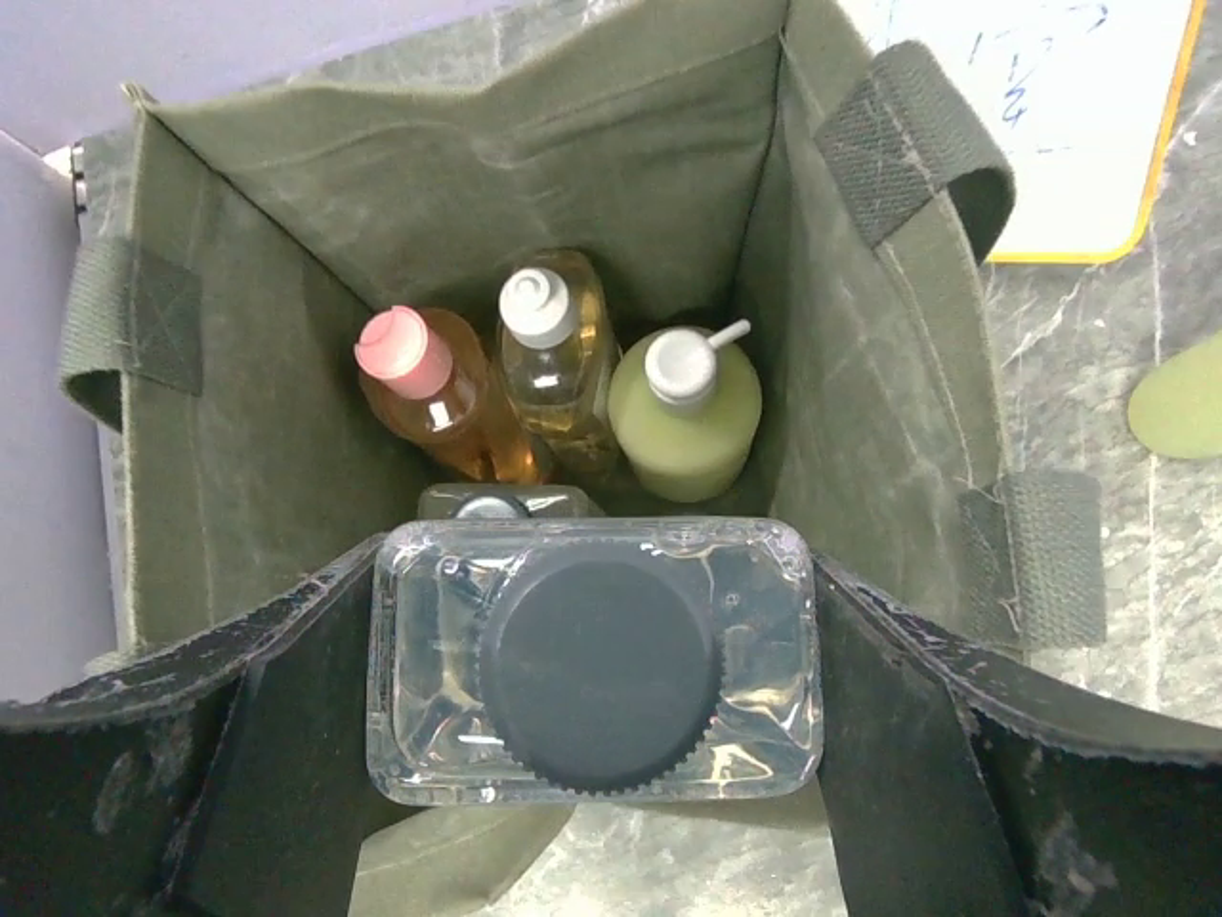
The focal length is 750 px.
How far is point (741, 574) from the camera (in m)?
0.121
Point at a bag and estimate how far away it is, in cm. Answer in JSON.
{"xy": [739, 167], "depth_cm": 29.2}
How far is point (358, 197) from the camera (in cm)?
26.7
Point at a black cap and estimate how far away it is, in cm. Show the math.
Position in the image: (600, 660)
Edge pixels: (600, 545), (600, 791)
Apparent size = 791 - 545 = 246 px
Real size ≈ 3.4 cm
Depth = focal length · real size / apparent size = 750 · 3.4 / 246 = 10.4 cm
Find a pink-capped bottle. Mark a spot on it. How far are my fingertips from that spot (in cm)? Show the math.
Where the fingertips would meet: at (615, 558), depth ≈ 14.9 cm
Pink-capped bottle: at (430, 386), depth ≈ 31.5 cm
Forward = object depth - fingertip depth = 31.5 - 14.9 = 16.6 cm
Right of the fingertips ≈ -7.6 cm
Down from the fingertips ≈ -5.1 cm
Total distance = √(forward² + right² + down²) = √(16.6² + (-7.6)² + (-5.1)²) = 19.0 cm
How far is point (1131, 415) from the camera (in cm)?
44.3
